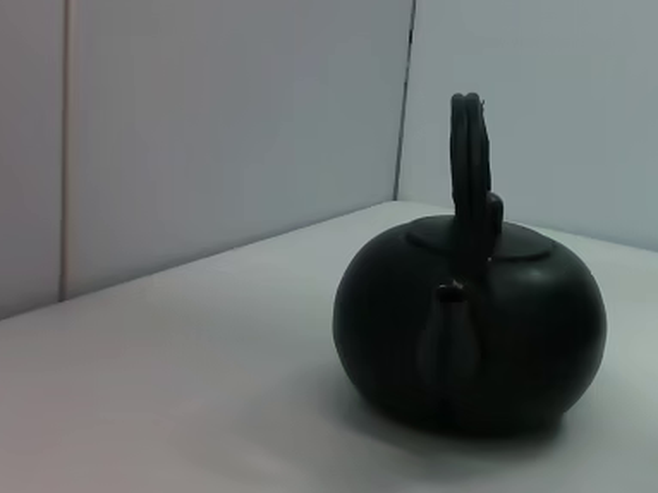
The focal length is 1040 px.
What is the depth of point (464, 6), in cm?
91.5
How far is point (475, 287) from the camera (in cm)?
46.2
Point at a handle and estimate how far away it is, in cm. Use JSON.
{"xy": [476, 170], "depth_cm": 48.0}
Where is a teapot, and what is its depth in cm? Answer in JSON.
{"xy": [468, 322], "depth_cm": 43.0}
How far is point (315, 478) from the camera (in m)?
0.44
